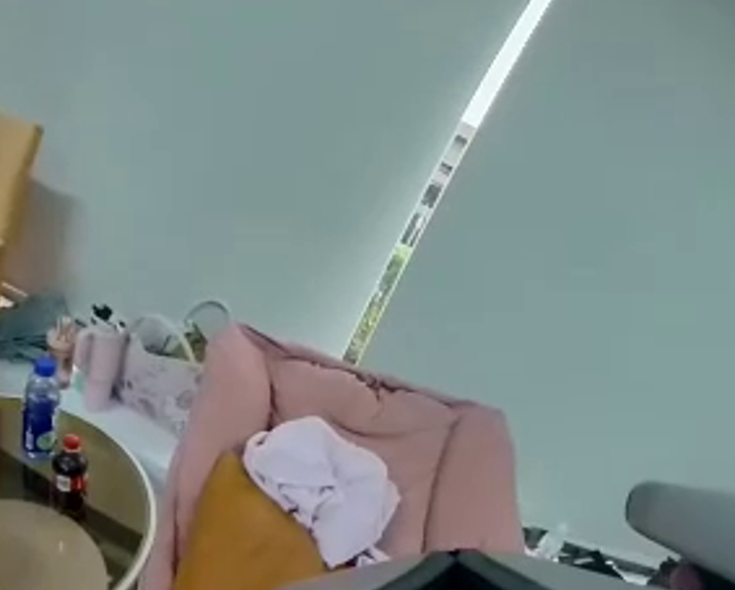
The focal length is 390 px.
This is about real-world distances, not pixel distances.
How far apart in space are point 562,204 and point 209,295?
0.946 metres

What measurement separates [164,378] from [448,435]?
27.15 inches

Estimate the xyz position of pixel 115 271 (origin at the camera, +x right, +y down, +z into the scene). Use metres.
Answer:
(-0.712, -0.084, 1.068)

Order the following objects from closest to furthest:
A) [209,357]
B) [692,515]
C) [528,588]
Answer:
[528,588] < [692,515] < [209,357]

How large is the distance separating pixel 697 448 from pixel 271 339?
136.4 centimetres

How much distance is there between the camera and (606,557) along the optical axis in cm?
101.6

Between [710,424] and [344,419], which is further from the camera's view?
[710,424]

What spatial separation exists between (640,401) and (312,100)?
1221 millimetres

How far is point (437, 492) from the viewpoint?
71.5 centimetres

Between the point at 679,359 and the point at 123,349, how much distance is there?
1531 mm

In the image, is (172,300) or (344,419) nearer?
(344,419)

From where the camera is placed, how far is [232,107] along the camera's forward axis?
38.54 inches

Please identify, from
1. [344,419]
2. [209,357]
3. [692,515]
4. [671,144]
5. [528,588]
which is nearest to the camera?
[528,588]

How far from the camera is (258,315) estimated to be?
107.3 cm

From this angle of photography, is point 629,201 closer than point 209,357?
No

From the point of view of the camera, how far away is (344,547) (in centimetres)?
45.8

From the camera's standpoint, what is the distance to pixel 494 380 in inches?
38.08

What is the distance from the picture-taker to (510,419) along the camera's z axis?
0.981m

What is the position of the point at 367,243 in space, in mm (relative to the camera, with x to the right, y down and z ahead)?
(-1, -133, 1016)

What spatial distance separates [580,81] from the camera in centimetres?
86.4

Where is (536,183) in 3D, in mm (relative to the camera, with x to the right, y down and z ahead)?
(399, -285, 901)

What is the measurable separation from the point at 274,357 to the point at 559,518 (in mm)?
1050

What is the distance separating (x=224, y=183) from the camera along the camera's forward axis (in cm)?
101.3
